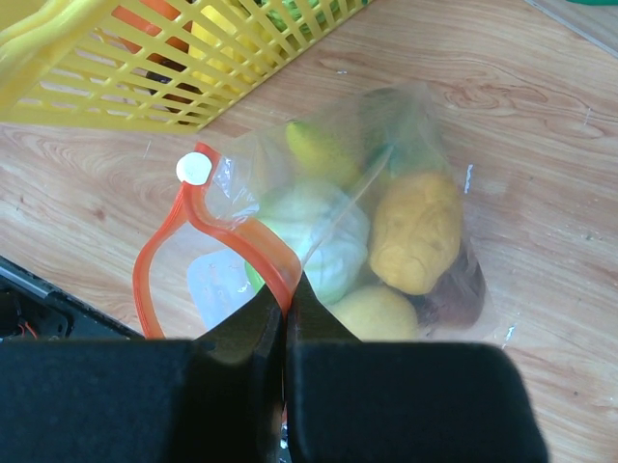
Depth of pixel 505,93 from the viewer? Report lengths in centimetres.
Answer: 32.5 centimetres
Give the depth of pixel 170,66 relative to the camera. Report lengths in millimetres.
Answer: 281 millimetres
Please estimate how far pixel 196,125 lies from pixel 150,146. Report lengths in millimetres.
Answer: 81 millimetres
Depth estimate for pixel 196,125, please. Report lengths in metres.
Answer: 0.387 metres
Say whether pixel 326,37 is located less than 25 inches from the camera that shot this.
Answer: Yes
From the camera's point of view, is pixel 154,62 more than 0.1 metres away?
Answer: Yes
